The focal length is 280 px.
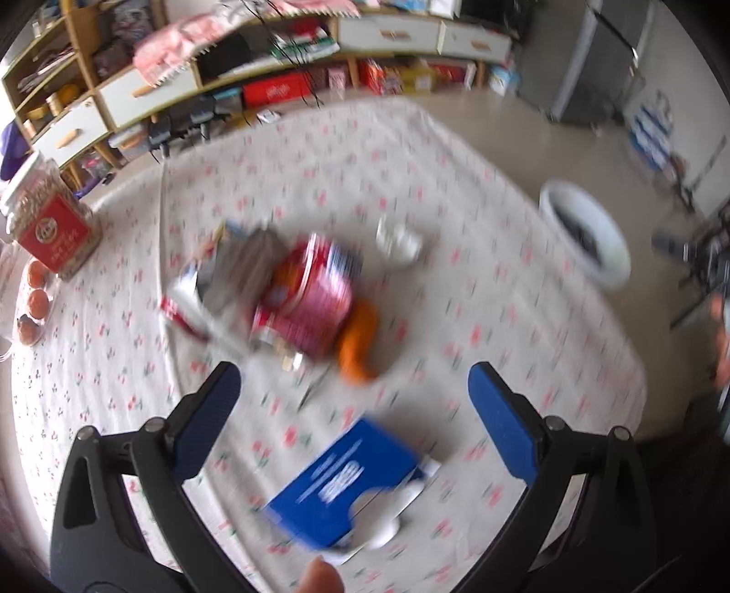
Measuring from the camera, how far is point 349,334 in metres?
0.178

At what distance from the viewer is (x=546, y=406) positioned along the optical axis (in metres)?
0.174

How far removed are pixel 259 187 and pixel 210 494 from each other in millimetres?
288

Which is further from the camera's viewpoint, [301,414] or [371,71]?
[371,71]

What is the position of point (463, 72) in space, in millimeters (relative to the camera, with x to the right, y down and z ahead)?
(579, -1128, 1074)

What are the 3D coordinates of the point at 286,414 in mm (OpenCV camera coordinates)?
(-46, 89, 178)

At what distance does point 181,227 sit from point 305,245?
15.9 cm

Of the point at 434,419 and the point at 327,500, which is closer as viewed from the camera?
the point at 327,500

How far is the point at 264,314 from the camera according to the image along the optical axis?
0.561ft

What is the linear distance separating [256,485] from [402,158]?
1.137ft

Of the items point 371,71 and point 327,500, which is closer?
point 327,500

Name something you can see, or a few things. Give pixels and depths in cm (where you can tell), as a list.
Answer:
- torn blue carton [342,484]: 13.8 cm
- white bin [589,237]: 35.2 cm
- cherry-print table [479,192]: 28.4 cm
- orange peel [361,342]: 17.8 cm
- crumpled white tissue [399,240]: 22.6 cm
- red label [50,224]

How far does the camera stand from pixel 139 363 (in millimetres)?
181

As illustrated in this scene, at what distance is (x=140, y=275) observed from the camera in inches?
8.62

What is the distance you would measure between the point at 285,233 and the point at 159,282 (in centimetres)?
12.9

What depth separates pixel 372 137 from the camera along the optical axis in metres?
0.317

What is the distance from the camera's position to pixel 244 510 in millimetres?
138

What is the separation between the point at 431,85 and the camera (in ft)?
3.305
